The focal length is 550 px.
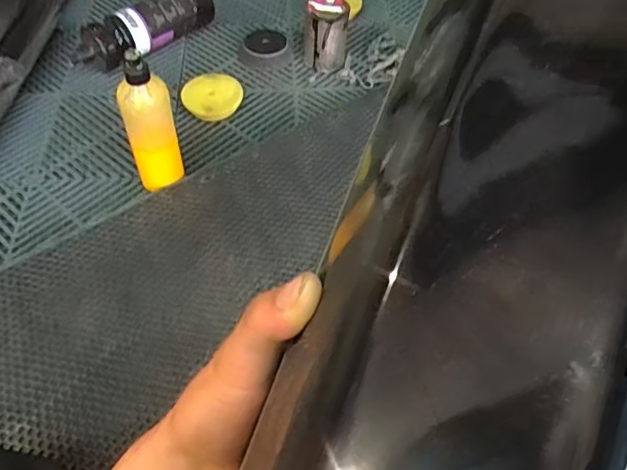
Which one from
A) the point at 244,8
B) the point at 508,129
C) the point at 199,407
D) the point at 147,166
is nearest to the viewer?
the point at 508,129

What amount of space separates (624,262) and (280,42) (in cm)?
92.2

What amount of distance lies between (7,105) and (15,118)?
3.5 centimetres

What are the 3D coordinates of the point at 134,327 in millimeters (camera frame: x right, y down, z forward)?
(-217, 112, 655)

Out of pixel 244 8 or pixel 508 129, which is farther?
pixel 244 8

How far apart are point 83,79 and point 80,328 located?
485mm

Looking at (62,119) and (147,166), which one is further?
(62,119)

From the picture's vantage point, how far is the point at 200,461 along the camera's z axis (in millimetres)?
246

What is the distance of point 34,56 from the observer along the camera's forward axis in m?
0.95

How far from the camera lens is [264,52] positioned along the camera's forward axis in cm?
97.5

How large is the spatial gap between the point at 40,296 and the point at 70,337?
0.08 meters

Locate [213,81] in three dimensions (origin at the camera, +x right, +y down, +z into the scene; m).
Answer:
(-0.170, -0.260, 0.917)

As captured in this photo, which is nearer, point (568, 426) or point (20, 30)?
point (568, 426)

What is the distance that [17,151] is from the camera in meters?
0.83

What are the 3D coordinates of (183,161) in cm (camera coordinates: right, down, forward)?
(-19.3, -10.9, 80.3)

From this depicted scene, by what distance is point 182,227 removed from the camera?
2.406 ft

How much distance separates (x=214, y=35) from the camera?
103.0 cm

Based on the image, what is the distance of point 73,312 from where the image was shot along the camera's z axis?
2.116ft

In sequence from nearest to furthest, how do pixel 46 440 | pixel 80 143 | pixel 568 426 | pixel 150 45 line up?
1. pixel 568 426
2. pixel 46 440
3. pixel 80 143
4. pixel 150 45

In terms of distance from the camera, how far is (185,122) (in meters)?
0.87

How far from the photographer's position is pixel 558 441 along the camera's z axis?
129 mm

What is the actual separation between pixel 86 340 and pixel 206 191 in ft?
0.87

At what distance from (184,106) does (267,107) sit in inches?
5.41
